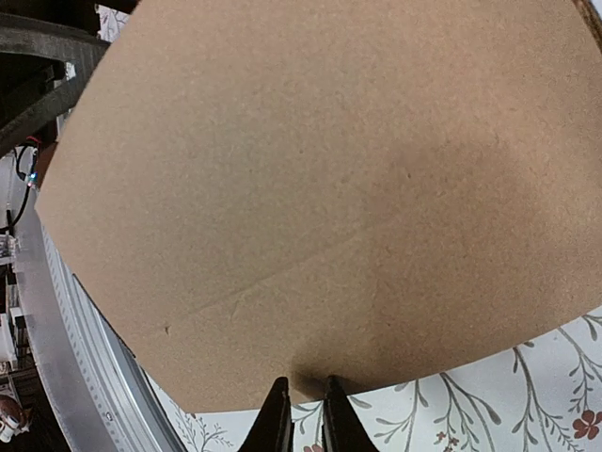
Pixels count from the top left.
depth from camera for the surface at 253,53
In cm, please. No need to be exact. Answer in JSON. -> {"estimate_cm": 7}
Using depth, how far is the surface at 439,270 from the surface at 345,109? In cm, please. No need to be exact. Answer in JSON. -> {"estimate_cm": 4}
What distance separates the surface at 345,109 from the camera? In cm, please. No need to be exact. Answer in JSON. -> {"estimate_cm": 7}
For this photo, is the surface at 225,322 or the surface at 447,202 closer to the camera? Answer in JSON. -> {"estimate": "surface at 447,202"}
